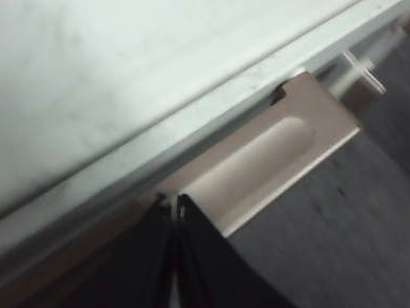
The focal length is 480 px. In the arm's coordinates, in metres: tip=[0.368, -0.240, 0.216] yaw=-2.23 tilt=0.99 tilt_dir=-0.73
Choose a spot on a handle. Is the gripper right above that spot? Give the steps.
Handle: at (283, 147)
Where the gripper would land: (173, 192)
Gap right in the image ~ 0.031 m
Gap up in the image ~ 0.012 m
Image right, in the arm's axes = (cos(yaw), sin(yaw)) = (cos(-2.23), sin(-2.23)) = (-0.612, -0.790)
Image up, in the arm's axes = (-sin(yaw), cos(yaw)) = (0.790, -0.612)
Move = gap right * image right + gap up * image up = 0.031 * (-0.612, -0.790) + 0.012 * (0.790, -0.612) = (-0.009, -0.032) m
New position = tip + move = (0.368, -0.240) + (-0.009, -0.032) = (0.359, -0.272) m
Length of the move = sqrt((-0.009)**2 + (-0.032)**2) = 0.033 m
Lined up (within 0.02 m)? 0.033 >= 0.02, so no
